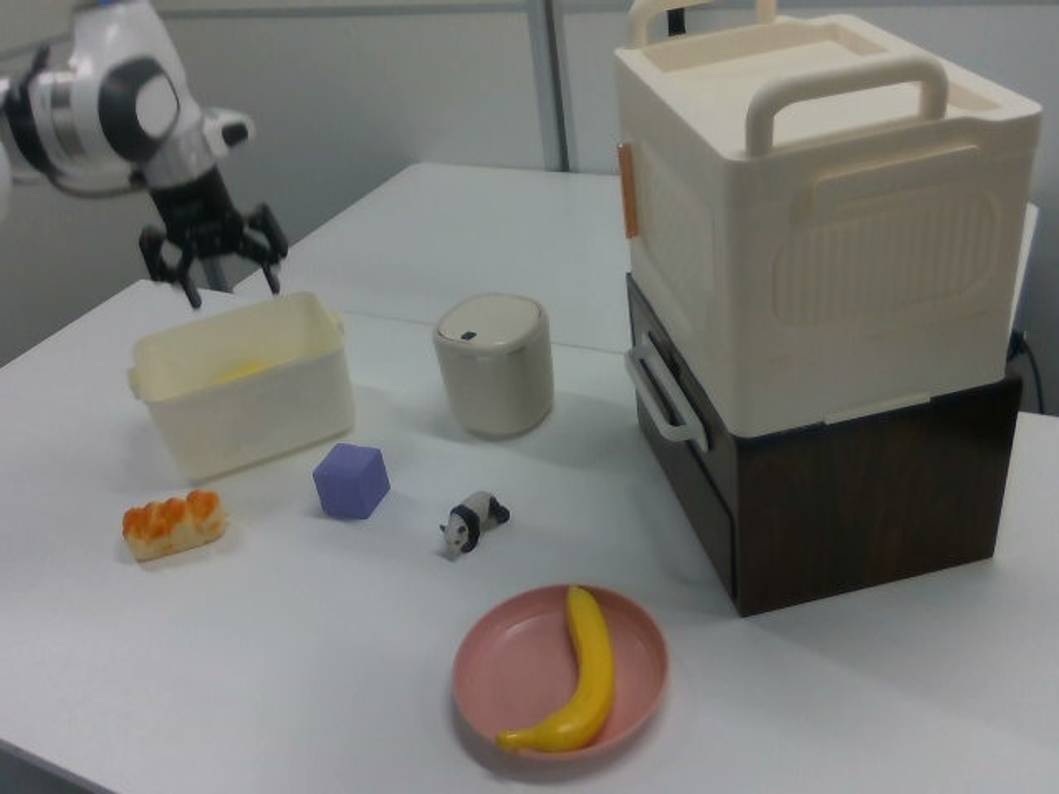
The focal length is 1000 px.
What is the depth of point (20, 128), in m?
0.882
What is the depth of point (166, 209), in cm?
104.2
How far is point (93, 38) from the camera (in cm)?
89.6
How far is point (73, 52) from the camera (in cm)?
89.4
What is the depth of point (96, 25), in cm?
90.1
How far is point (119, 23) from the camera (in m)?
0.909
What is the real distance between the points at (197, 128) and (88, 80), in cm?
14.4
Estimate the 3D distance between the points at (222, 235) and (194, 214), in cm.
4.8
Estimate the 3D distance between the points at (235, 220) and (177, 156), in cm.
10.4
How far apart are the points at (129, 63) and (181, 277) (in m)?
0.275
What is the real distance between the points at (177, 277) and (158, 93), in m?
0.254
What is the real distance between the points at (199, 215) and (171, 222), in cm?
3.3
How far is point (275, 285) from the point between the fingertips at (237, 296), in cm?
5.1
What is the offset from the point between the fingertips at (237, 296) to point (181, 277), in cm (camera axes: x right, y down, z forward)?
-5.1, -1.8, -3.8
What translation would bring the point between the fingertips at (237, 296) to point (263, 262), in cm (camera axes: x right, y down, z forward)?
4.1, -3.5, -4.1
